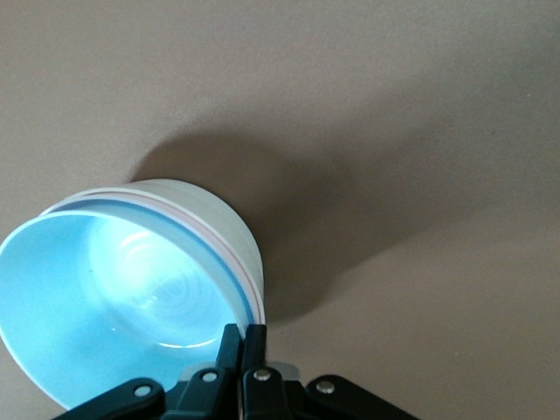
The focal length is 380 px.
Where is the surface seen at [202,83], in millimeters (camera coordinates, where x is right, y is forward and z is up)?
(-36, 178, 59)

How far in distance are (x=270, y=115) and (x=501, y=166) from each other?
0.344 feet

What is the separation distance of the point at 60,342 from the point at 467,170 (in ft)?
0.68

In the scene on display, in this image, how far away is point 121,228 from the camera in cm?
19.3

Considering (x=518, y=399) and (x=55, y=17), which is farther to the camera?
(x=518, y=399)

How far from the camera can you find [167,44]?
0.570ft

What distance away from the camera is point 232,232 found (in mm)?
176

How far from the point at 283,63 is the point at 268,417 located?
0.452 ft

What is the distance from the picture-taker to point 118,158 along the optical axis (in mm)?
199

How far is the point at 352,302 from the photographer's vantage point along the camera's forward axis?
210 millimetres

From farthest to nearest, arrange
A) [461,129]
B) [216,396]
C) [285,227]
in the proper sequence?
[285,227] → [461,129] → [216,396]

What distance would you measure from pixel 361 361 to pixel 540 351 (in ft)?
0.30

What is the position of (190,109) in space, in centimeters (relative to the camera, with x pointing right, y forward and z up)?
(-4.3, 18.4, 4.9)

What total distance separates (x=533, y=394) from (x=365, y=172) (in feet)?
0.52

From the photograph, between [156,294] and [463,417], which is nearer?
[156,294]

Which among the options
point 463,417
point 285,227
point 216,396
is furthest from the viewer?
point 463,417

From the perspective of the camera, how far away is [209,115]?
183 mm

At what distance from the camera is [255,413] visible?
9.3cm

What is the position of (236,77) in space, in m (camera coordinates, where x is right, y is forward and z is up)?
(-0.020, 0.174, 0.061)

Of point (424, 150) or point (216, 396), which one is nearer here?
point (216, 396)

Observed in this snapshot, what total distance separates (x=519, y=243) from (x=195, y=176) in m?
0.16

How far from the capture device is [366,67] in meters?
0.16

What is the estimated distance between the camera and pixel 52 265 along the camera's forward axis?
179 mm
